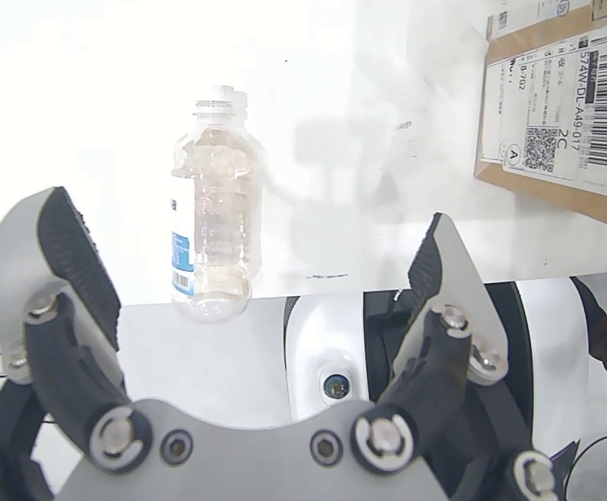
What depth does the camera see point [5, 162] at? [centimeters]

27.8

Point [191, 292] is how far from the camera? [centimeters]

26.3

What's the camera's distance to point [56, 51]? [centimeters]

24.9

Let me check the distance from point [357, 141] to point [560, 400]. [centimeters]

74.3

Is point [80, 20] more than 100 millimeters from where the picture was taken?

Yes.

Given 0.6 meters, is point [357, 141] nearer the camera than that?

Yes.

